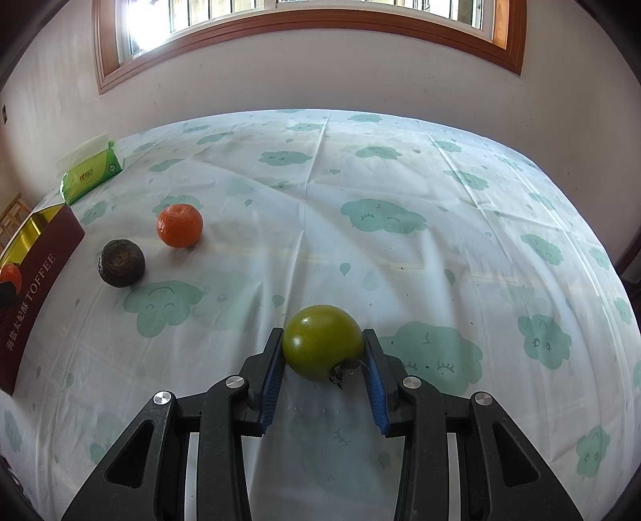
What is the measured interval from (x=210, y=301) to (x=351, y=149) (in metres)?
0.253

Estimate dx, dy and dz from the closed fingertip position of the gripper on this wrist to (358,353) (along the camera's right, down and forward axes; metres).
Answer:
(0.015, -0.002, -0.029)

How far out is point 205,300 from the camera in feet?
0.472

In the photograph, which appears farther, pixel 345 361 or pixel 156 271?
pixel 156 271

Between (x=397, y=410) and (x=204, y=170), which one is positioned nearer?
(x=397, y=410)

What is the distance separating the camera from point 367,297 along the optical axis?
145 millimetres

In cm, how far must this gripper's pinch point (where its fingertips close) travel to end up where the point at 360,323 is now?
2.3

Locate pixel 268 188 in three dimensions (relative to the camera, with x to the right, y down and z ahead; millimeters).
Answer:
(-51, -79, 222)

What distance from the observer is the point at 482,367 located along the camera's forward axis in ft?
0.373

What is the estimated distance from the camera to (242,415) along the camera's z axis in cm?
6.5

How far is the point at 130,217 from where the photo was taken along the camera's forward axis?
0.207 meters

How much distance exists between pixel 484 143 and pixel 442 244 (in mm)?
407

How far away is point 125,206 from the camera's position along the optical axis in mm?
222

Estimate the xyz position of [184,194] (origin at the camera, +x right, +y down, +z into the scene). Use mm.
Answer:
(-147, -83, 226)

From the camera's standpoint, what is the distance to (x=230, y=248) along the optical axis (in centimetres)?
17.3

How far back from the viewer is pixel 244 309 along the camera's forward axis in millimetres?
140

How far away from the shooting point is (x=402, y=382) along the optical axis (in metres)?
0.077

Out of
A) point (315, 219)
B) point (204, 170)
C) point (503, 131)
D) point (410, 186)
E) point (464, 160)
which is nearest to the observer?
point (315, 219)

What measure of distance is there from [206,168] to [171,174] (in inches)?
2.13

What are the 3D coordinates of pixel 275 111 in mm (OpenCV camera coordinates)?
(-98, -340, 437)

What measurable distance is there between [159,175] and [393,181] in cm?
30.1

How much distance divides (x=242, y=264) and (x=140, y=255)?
0.086 metres

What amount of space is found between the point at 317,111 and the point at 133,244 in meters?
0.435

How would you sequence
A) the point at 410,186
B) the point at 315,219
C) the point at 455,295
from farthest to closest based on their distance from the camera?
the point at 410,186 > the point at 315,219 > the point at 455,295

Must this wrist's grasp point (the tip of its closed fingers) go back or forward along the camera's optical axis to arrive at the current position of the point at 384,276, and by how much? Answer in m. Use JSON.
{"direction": "forward", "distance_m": 0.025}

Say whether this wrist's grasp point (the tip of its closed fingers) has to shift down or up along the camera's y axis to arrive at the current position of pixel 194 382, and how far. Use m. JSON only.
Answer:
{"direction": "down", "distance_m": 0.023}

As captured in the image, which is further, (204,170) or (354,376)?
(204,170)
